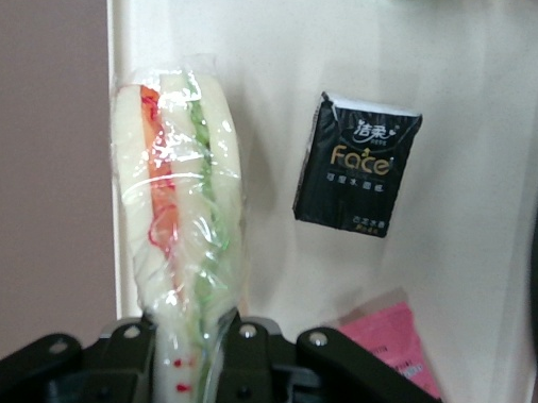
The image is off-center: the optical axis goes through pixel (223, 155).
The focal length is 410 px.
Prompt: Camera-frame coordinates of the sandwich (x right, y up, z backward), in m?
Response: (-0.015, -0.022, -0.139)

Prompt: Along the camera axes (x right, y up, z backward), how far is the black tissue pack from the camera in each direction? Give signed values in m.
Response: (0.071, -0.013, -0.221)

